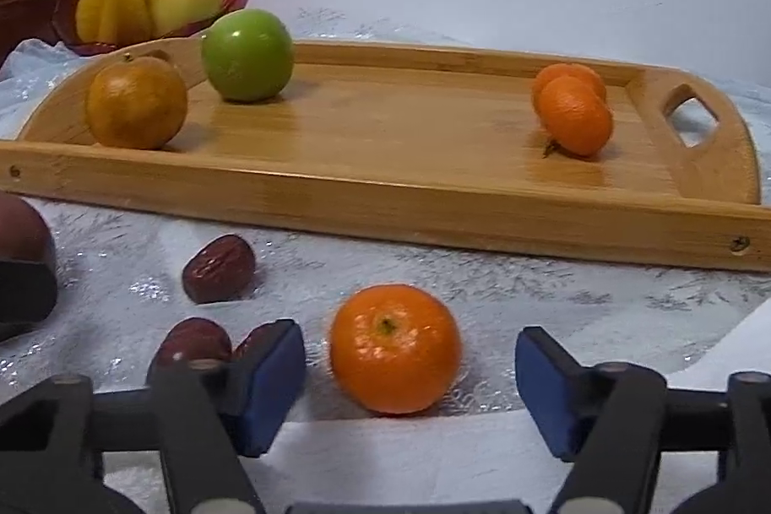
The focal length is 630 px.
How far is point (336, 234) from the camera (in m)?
0.251
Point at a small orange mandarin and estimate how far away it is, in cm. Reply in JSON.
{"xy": [394, 350], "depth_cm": 15.7}
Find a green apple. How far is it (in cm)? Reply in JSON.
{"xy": [247, 56], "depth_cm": 36.2}
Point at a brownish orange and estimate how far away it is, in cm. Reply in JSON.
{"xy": [137, 105], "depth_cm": 27.8}
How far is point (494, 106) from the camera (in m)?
0.384
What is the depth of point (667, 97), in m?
0.370
